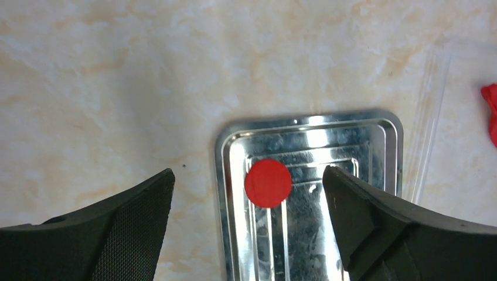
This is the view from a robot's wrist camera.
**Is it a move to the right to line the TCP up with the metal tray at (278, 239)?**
Yep

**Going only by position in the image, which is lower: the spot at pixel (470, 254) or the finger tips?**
The spot at pixel (470, 254)

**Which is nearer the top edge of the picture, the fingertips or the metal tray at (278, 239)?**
The fingertips

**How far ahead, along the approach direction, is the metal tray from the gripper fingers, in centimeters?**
About 3.9 centimeters

